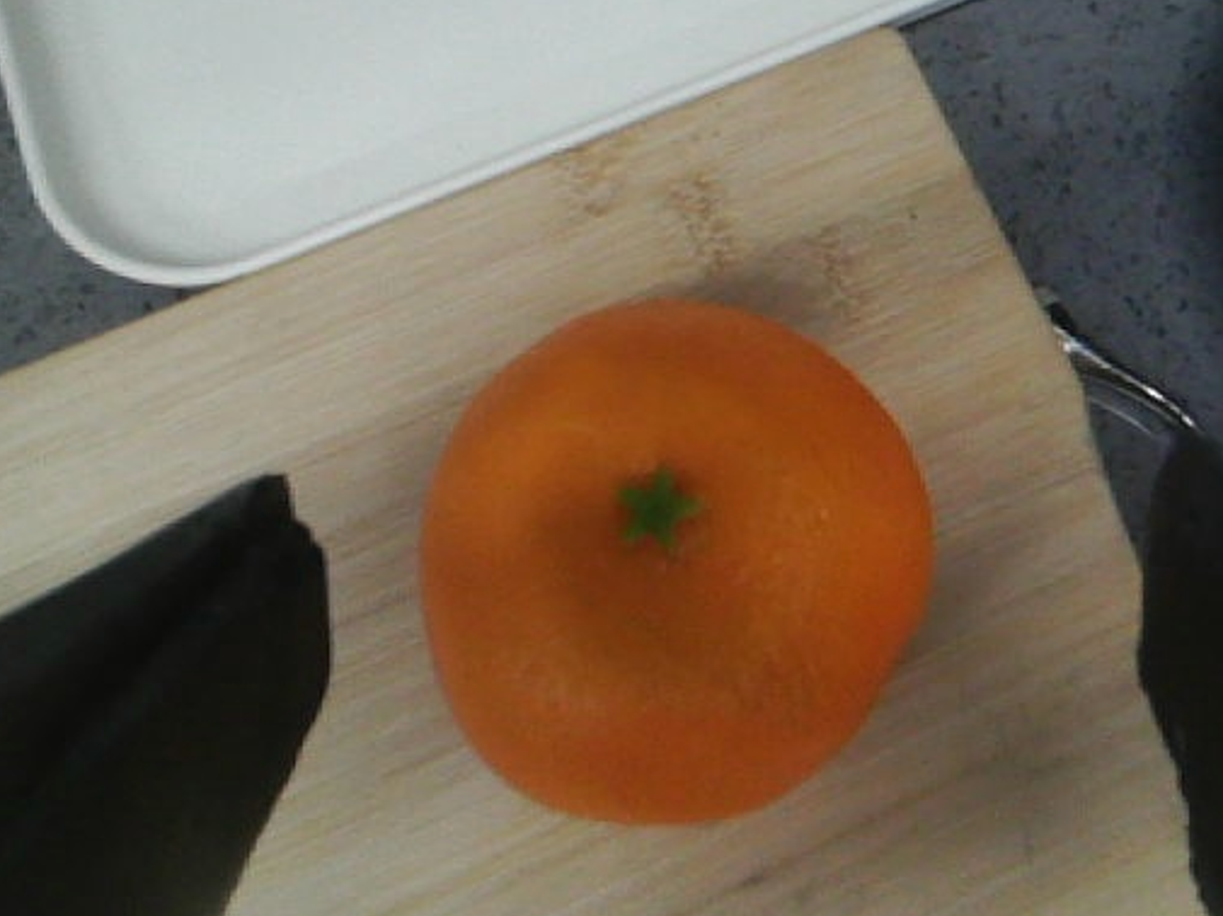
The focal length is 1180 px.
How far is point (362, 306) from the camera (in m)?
0.220
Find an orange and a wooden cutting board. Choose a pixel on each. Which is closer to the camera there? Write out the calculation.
Orange: at (674, 553), depth ≈ 15.4 cm
Wooden cutting board: at (1001, 810), depth ≈ 19.8 cm
Comparison: 15.4 < 19.8
Closer to the camera: orange
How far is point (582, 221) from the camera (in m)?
0.224
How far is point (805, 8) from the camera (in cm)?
24.5
